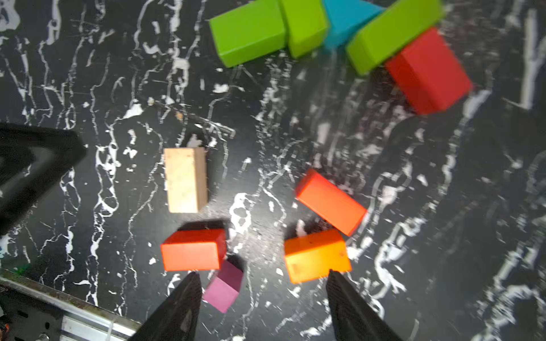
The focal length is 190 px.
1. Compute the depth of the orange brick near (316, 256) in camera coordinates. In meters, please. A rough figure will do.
Roughly 0.18 meters.
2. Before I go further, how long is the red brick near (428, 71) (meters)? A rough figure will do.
Roughly 0.06 meters.
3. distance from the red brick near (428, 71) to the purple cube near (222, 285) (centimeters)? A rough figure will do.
Roughly 26 centimeters.
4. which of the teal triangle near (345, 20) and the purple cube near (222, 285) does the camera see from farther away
The purple cube.
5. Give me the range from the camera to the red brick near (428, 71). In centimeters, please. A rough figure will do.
Roughly 16 centimeters.
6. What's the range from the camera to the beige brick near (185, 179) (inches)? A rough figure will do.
Roughly 7 inches.
